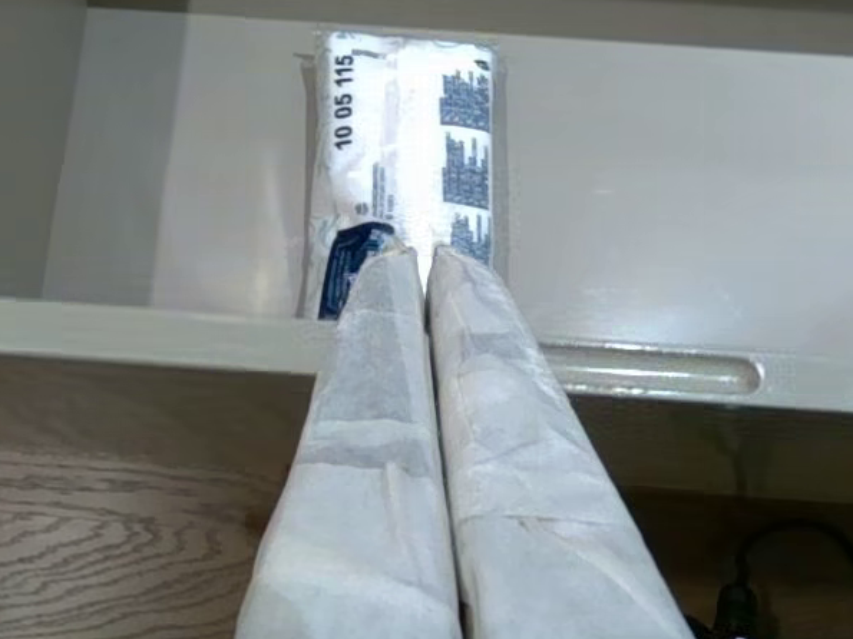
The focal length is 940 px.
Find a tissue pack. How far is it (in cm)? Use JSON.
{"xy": [400, 142], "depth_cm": 50.9}
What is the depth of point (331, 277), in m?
0.49
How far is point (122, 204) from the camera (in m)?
0.54
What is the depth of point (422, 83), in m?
0.52
